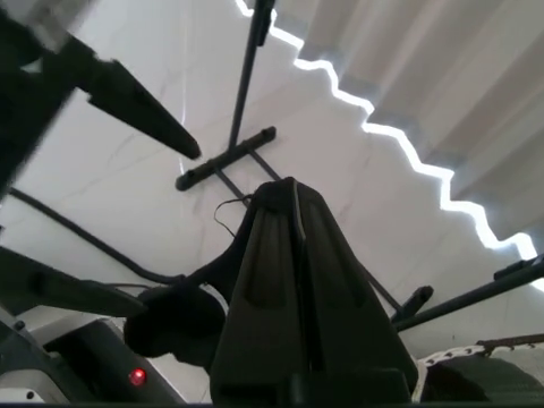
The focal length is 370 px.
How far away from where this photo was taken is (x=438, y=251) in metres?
1.217

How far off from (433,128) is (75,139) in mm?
1186

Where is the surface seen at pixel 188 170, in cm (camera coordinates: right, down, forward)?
(-25.6, -10.4, 112.7)

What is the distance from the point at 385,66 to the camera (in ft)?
4.248

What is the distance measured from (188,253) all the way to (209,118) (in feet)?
1.653

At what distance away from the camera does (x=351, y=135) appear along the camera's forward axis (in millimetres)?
1370

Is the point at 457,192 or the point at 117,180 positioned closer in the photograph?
the point at 117,180

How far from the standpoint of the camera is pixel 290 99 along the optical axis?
139.3 centimetres

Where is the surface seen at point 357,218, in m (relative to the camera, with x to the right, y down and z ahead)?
(0.281, 0.046, 1.218)

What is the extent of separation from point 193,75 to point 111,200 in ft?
1.897

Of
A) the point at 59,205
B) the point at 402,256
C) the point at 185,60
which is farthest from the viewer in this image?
the point at 185,60

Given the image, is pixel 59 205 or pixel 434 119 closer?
pixel 59 205

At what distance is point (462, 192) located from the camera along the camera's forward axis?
1.297 meters

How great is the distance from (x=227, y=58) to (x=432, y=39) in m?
0.728

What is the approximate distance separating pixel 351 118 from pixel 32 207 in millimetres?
1110

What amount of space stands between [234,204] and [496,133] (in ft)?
2.764

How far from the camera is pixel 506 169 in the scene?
1167mm

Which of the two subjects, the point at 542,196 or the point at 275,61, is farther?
the point at 275,61

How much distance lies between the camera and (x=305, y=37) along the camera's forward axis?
1.429m

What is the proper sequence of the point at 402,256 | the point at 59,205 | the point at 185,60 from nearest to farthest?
the point at 59,205
the point at 402,256
the point at 185,60

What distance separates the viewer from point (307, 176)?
125.0 cm

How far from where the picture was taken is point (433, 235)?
1.241 meters

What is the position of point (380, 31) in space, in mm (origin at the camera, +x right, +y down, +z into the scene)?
(359, -574, 1225)
